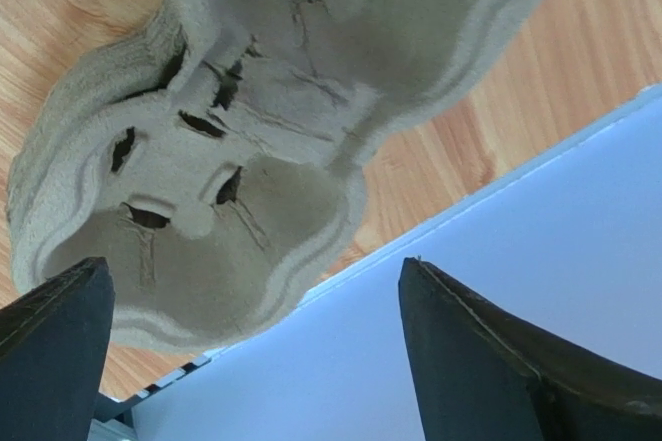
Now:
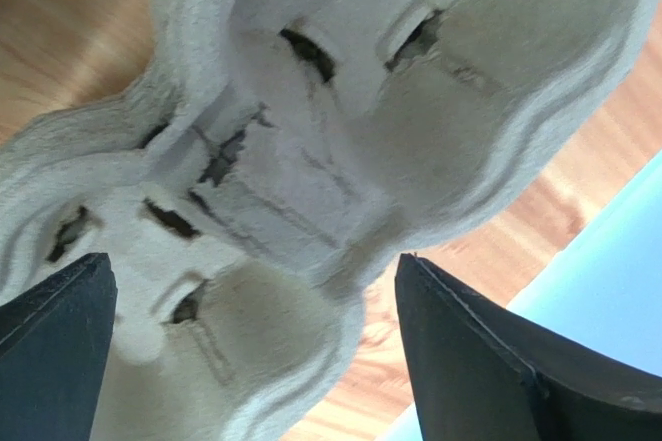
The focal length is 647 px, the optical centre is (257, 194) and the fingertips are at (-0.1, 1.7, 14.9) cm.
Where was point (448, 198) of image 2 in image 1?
[425, 84]
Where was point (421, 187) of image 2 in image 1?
[402, 77]
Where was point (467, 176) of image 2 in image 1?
[439, 63]
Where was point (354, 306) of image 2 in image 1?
[356, 182]
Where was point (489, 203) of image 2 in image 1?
[460, 84]
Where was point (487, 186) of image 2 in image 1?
[456, 70]
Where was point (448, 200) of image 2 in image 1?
[425, 86]
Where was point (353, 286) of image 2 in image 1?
[352, 166]
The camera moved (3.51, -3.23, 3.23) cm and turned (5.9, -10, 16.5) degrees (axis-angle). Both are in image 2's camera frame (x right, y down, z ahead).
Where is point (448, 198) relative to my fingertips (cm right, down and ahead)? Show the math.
Match in image 1: (425, 84)
Lens distortion: small
Corrected for the turn = (425, 84) rotated by (-5.9, 10, -16.5) degrees = (516, 85)
Shift in y = 85 - 198 = -113 px
Pixels from centre = 85 - 194 = -109 px
Depth = (focal length · move down - pixels from centre · move ahead) / shift = (647 · (-3.23) - (-109) · 3.23) / (-113) = (-2089.81 - (-352.07)) / (-113) = -1737.74 / (-113) = 15.4 cm
Right of the camera = (x - centre x) · depth / focal length = (448 - 257) · 15.4 / 647 = 4.5 cm
Down from the camera = (y - centre y) · depth / focal length = (198 - 194) · 15.4 / 647 = 0.1 cm
From the fingertips = (right, down, depth) - fingertips = (4.5, 0.1, 15.4) - (-0.1, 1.7, 14.9) = (4.6, -1.6, 0.5) cm
If I closed now, would that point be between the fingertips? no
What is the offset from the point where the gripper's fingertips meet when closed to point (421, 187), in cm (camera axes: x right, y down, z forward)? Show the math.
Match in image 1: (402, 77)
Lens distortion: small
Corrected for the turn = (402, 77) rotated by (-5.9, 10, -16.5) degrees = (490, 86)
Shift in y = 86 - 187 = -101 px
Pixels from centre = 86 - 194 = -108 px
Depth = (focal length · move down - pixels from centre · move ahead) / shift = (647 · (-3.23) - (-108) · 3.23) / (-101) = (-2089.81 - (-348.84)) / (-101) = -1740.97 / (-101) = 17.2 cm
Right of the camera = (x - centre x) · depth / focal length = (421 - 257) · 17.2 / 647 = 4.4 cm
Down from the camera = (y - centre y) · depth / focal length = (187 - 194) · 17.2 / 647 = -0.2 cm
From the fingertips = (right, down, depth) - fingertips = (4.4, -0.2, 17.2) - (-0.1, 1.7, 14.9) = (4.5, -1.9, 2.3) cm
If I closed now, would that point be between the fingertips? no
